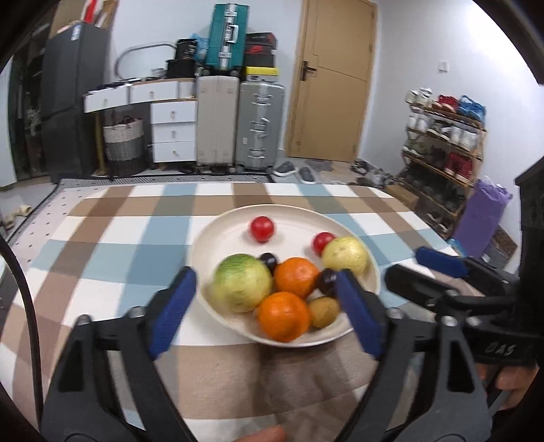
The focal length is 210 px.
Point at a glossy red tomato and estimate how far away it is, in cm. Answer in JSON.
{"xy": [261, 227], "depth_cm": 26.4}
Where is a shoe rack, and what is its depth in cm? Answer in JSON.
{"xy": [420, 109], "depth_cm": 127.0}
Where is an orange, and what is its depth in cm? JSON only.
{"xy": [282, 315], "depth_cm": 15.2}
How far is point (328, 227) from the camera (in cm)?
29.8
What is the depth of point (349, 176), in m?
2.129
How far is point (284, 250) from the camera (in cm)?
27.1
